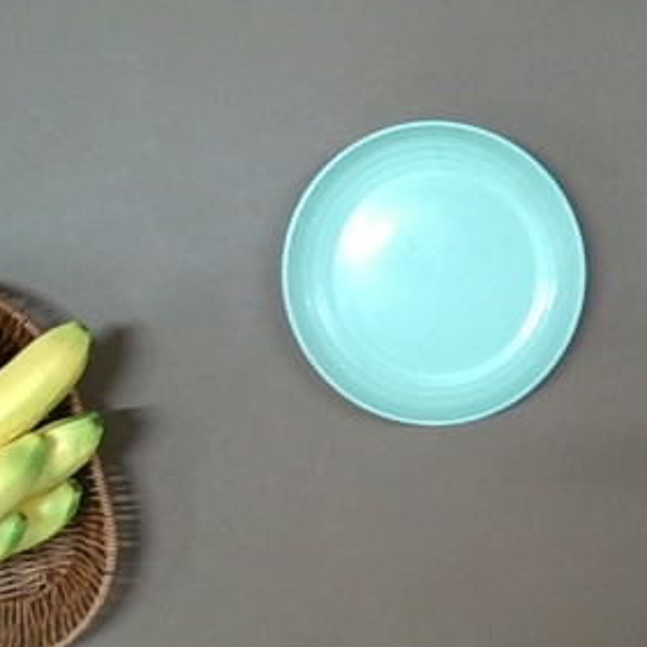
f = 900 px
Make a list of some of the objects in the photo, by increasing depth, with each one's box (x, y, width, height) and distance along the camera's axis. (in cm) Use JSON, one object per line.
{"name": "yellow banana", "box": [30, 411, 74, 83], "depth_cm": 57.4}
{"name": "yellow banana", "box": [16, 481, 67, 71], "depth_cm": 59.1}
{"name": "turquoise plate", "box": [282, 120, 305, 305], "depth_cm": 60.7}

